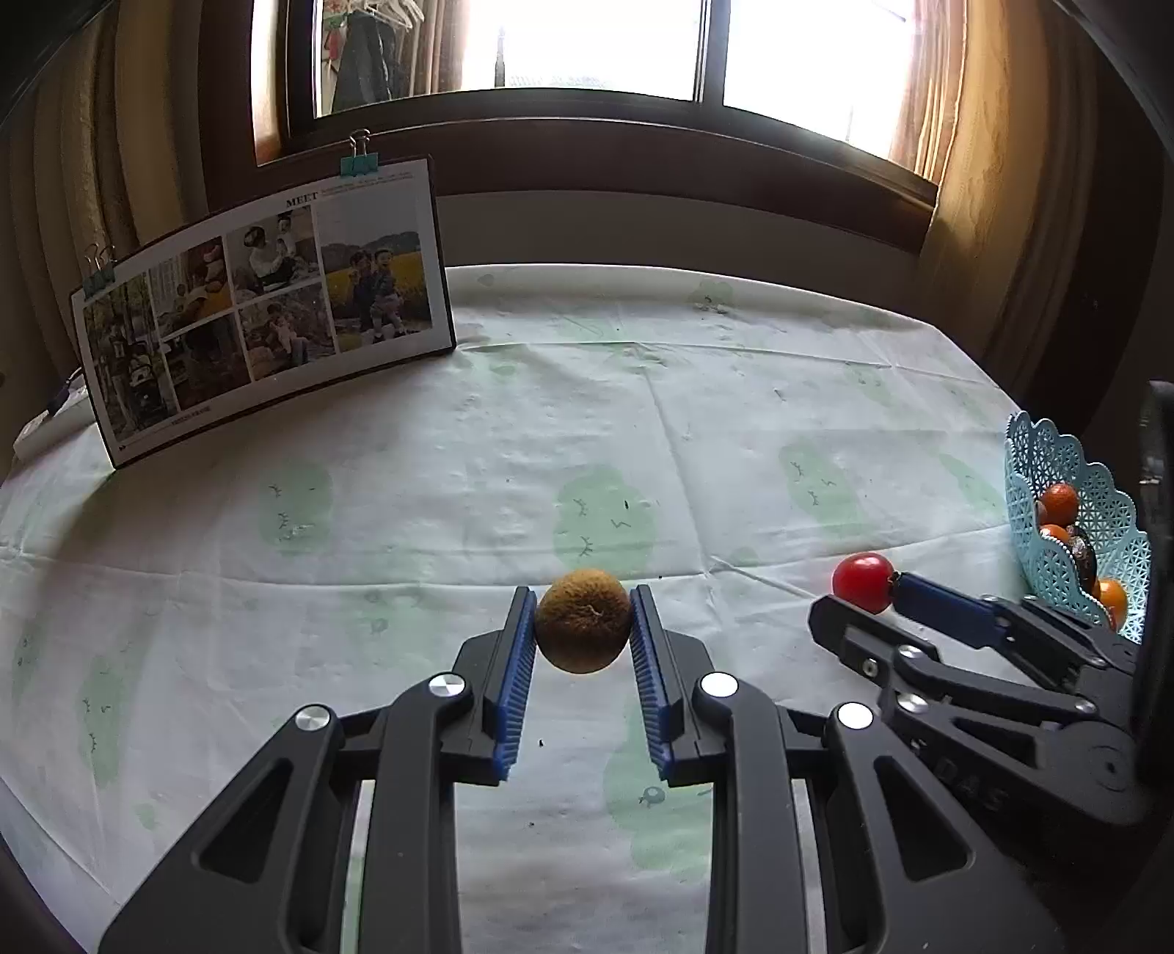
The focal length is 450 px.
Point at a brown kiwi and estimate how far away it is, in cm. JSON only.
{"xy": [582, 620], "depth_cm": 10.8}
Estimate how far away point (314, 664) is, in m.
0.14
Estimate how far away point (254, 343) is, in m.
0.23
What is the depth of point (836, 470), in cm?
23.2
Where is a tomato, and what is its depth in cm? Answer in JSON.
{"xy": [864, 582], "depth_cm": 15.5}
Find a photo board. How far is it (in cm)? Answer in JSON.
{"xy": [257, 308], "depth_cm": 22.3}
